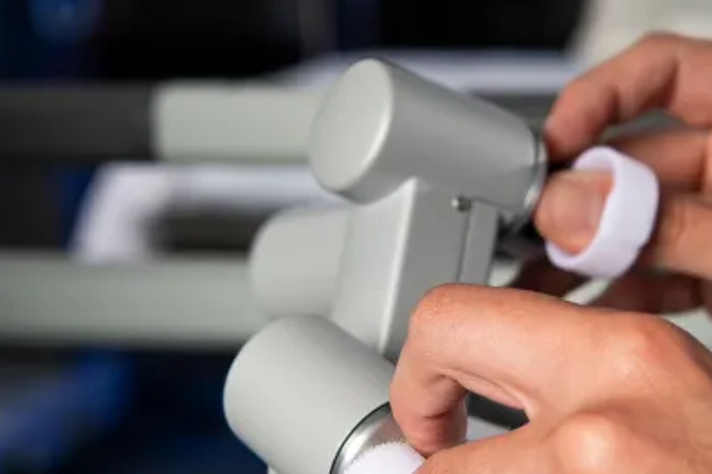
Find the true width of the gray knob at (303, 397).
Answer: 3.9 cm
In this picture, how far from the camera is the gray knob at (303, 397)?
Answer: 66.5 cm
